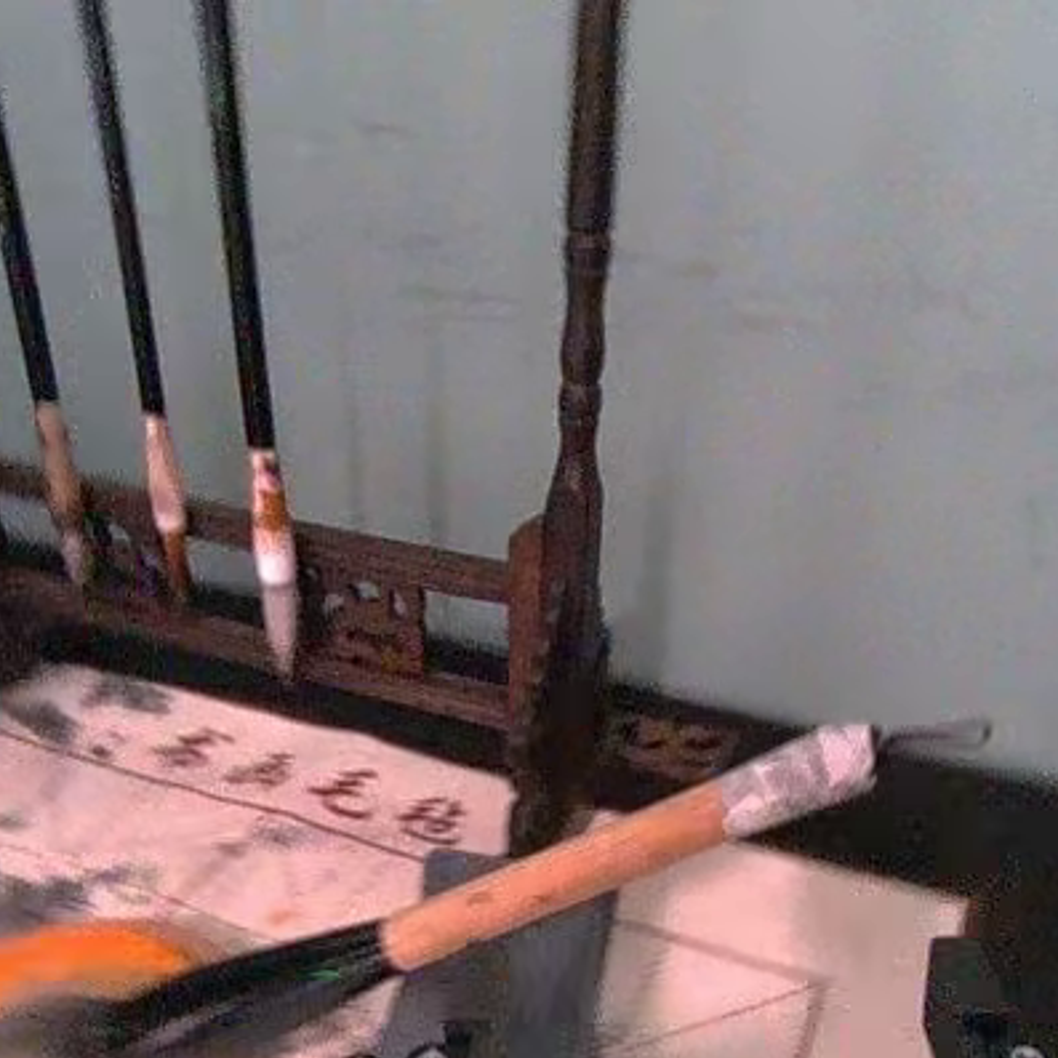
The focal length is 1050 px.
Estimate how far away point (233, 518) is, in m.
0.349
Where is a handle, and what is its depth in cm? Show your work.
Position in the image: (819, 771)
Edge pixels: (384, 951), (873, 747)
Apparent size = √((873 − 384)² + (951 − 747)²) = 530 px
Actual size ≈ 11.6 cm
Distance = focal length × actual size ÷ apparent size = 1050 × 11.6 ÷ 530 = 23.0 cm
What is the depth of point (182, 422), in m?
0.506
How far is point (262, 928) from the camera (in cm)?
33.2
